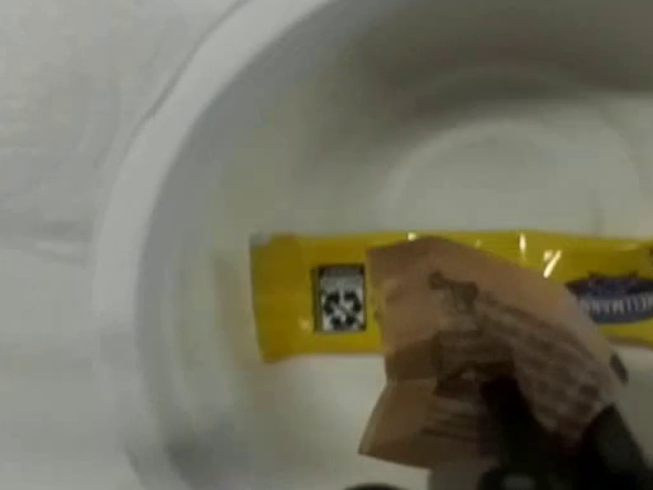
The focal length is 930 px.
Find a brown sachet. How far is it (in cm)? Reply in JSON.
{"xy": [485, 322], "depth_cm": 15.5}
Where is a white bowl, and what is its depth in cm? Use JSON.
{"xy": [570, 56], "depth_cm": 18.6}
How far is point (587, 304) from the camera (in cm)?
20.4
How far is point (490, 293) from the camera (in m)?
0.155
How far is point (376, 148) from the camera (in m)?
0.193
